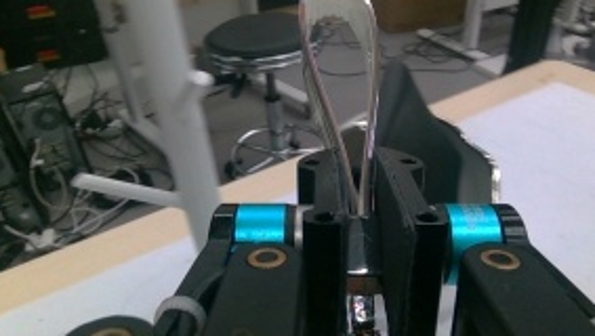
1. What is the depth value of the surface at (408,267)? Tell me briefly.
3.2 inches from the camera.
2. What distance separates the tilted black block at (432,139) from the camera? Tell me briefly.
12.8 inches from the camera.
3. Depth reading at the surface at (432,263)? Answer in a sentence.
The surface at (432,263) sits about 3.2 inches away.
